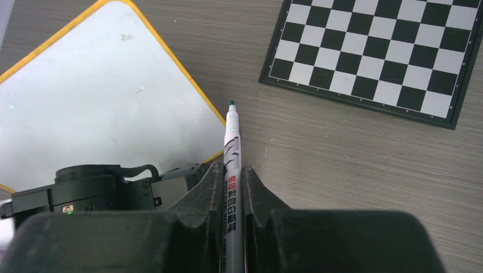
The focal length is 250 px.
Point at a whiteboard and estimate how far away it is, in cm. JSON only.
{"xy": [105, 103], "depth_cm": 33.3}
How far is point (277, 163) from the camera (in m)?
0.446
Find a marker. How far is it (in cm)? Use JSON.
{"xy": [232, 244], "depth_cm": 9.9}
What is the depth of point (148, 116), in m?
0.357
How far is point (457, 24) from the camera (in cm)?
38.9
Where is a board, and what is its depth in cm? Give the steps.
Position in the image: (377, 55)
Edges: (279, 19), (472, 66)
Span in the image = √((472 − 279)² + (66 − 19)²) = 199 px
True span ≈ 31.6 cm
Distance = focal length × true span ÷ span in the image = 250 × 31.6 ÷ 199 = 39.7 cm
